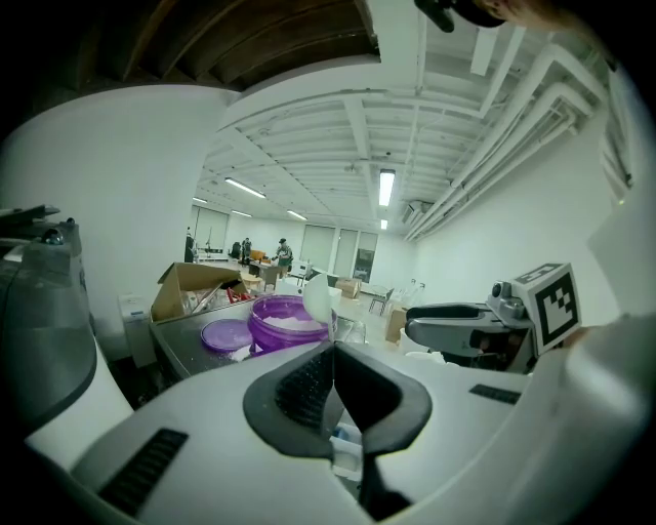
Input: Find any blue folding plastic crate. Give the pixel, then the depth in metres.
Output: This photo doesn't show any blue folding plastic crate.
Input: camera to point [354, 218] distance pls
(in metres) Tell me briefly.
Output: Close to 4.66 m.
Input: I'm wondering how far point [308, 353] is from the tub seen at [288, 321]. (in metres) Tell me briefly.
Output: Best guess: 0.28 m.
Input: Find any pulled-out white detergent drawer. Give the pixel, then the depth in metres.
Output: I can't tell, because I don't see any pulled-out white detergent drawer.
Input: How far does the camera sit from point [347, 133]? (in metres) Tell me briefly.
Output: Looks like 1.58 m.
